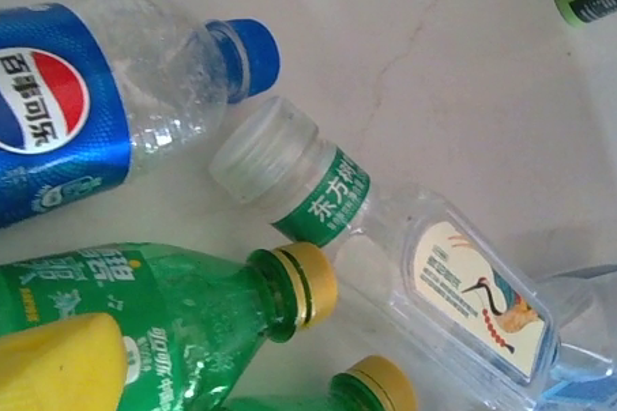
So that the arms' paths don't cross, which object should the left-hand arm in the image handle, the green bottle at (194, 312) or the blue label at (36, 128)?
The blue label
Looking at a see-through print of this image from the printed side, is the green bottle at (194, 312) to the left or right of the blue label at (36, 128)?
Right
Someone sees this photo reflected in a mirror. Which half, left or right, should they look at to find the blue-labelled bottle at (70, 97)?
Right
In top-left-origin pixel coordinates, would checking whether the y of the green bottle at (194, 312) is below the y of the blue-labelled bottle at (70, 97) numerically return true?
No
